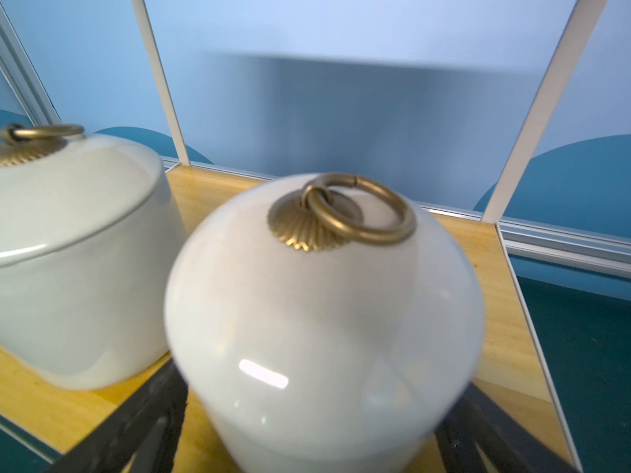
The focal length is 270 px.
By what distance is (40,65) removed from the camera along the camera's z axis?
0.44 m

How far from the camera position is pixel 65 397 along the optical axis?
117mm

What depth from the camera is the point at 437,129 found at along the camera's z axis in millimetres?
335

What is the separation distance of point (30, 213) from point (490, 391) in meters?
0.19

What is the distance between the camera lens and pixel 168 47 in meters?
0.36

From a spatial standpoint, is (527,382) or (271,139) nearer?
(527,382)

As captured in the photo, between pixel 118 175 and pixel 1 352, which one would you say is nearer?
pixel 118 175

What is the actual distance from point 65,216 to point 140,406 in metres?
0.06

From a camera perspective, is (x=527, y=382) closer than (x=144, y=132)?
Yes

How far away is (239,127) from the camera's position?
409mm

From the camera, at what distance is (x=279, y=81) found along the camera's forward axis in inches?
13.92

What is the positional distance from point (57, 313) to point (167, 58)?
1.377ft

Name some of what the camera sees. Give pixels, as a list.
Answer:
- shelf (489,287)

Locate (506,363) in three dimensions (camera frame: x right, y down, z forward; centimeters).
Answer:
(9.3, 5.8, 13.9)

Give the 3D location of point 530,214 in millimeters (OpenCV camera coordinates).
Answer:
(278, -27, 360)

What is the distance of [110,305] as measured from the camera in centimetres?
9.8

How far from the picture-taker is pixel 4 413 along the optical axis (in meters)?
0.11

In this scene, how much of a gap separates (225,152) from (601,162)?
0.49 meters
